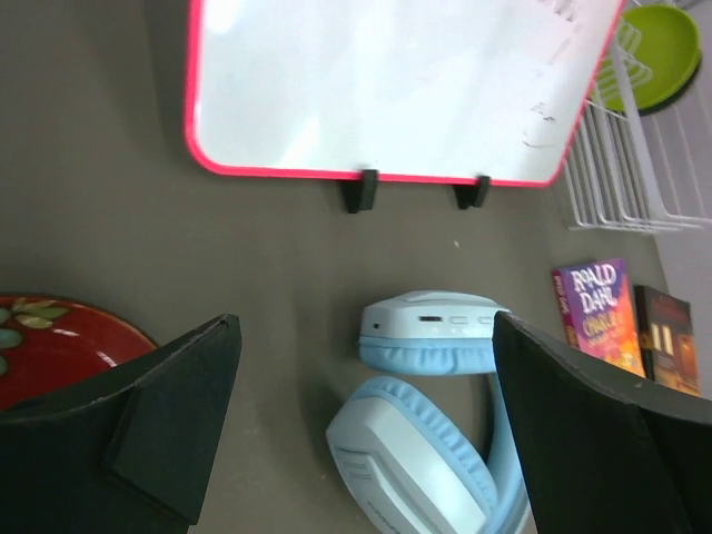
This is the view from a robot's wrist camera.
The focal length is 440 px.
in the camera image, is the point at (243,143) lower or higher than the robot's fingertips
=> Higher
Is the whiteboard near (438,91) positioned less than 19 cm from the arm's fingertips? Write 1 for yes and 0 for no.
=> 0
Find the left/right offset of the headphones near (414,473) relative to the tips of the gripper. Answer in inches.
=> Right: 1.1 in
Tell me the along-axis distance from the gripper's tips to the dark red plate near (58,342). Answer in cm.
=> 2.4 cm
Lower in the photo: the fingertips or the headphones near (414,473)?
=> The headphones near (414,473)
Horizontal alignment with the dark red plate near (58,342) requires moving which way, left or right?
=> Left
